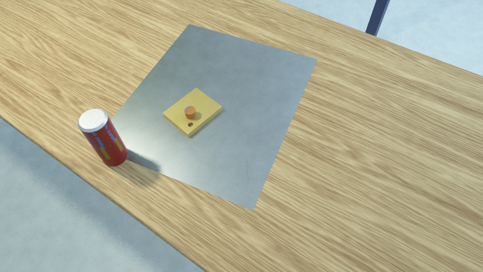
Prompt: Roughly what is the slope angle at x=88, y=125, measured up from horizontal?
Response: 1°

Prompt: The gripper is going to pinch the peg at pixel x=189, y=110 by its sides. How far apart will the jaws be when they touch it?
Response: 24mm

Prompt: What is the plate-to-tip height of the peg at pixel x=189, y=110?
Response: 18mm

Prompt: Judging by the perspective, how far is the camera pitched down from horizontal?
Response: 56°

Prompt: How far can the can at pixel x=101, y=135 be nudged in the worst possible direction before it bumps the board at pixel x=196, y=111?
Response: 109mm

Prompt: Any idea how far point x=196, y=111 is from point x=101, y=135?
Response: 221mm

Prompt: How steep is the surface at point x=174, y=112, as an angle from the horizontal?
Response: 0°

